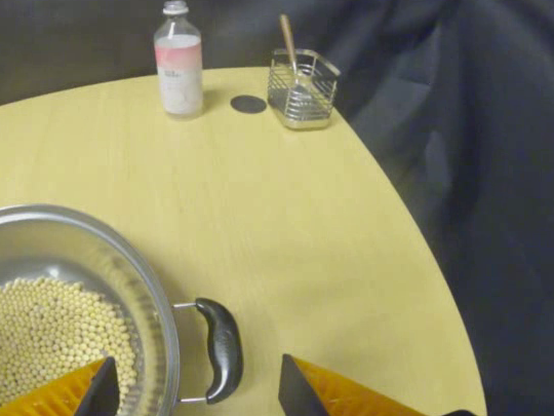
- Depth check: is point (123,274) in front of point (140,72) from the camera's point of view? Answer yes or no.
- Yes
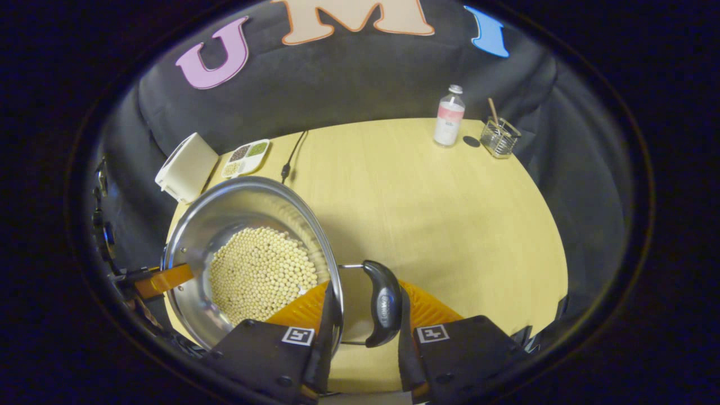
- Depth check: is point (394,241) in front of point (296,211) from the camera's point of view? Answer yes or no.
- No
